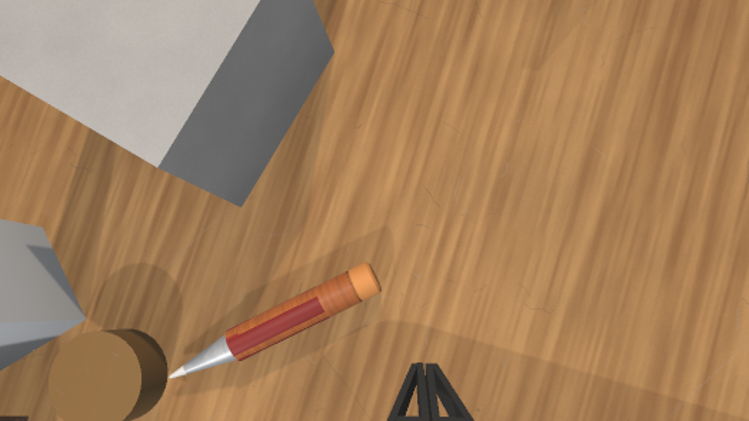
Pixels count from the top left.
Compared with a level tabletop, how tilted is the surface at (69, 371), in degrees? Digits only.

0

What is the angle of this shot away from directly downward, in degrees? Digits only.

13

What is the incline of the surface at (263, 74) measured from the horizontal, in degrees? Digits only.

90

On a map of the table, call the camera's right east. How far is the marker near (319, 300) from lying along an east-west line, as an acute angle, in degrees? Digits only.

26

